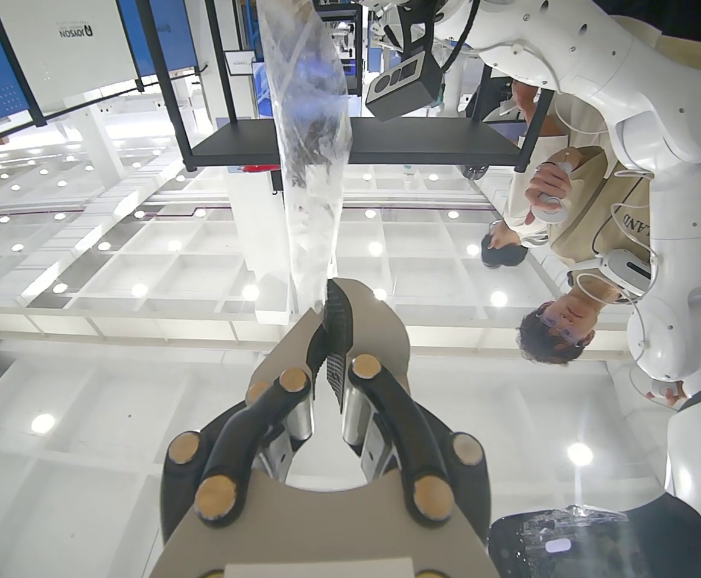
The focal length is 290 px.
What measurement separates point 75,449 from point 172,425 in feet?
4.389

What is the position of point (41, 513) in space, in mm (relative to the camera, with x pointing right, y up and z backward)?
(-3754, -2737, -3046)

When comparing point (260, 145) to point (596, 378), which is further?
point (596, 378)

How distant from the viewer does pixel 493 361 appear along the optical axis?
3.934 meters

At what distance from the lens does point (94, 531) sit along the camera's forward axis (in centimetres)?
301.9

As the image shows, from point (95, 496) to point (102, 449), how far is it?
0.532 metres

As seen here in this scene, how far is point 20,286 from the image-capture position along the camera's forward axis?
3.952m

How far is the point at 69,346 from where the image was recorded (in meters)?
4.171

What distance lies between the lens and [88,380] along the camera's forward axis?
12.810 feet

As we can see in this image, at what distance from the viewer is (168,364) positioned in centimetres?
401.8

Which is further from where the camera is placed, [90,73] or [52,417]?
[52,417]

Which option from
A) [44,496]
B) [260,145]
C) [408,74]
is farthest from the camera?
[44,496]

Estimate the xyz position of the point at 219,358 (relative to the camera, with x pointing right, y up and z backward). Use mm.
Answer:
(-1862, -1043, -4037)

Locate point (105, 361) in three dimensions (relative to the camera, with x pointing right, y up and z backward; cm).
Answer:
(-361.4, -110.0, -404.5)

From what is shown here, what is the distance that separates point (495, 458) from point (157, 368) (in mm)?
4472

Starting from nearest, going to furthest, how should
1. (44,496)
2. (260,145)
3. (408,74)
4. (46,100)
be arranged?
(408,74) → (260,145) → (46,100) → (44,496)

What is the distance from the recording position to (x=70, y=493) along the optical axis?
3.204 m

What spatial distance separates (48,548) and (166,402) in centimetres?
199.1

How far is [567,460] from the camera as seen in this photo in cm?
317.9

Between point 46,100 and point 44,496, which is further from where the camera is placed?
point 44,496

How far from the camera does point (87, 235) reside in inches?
175.89

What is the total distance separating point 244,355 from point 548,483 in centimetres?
387.7

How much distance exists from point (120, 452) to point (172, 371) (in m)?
1.103
